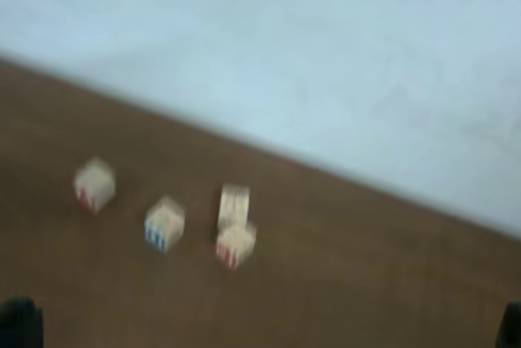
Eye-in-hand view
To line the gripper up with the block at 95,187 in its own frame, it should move 18.7 centimeters to the left and 17.4 centimeters down.
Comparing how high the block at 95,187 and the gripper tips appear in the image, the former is higher.
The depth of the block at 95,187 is 50.4 centimeters.
